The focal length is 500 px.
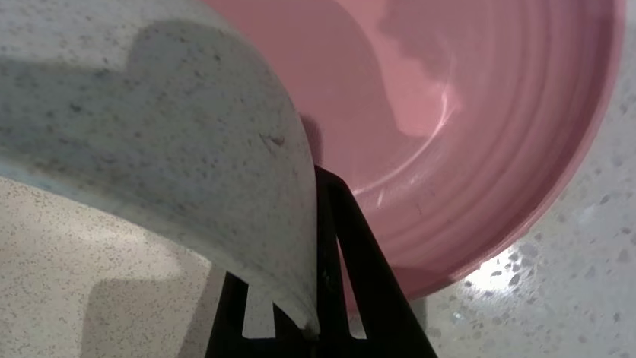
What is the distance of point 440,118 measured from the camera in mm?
190

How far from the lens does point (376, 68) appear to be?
19.7cm

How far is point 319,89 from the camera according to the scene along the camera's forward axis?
0.20 meters

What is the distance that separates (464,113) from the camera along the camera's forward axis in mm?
188

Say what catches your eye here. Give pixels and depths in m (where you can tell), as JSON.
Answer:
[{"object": "pink plate", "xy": [450, 82], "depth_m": 0.192}, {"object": "speckled white bowl", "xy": [32, 158]}]

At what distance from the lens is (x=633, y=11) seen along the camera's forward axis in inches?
7.94
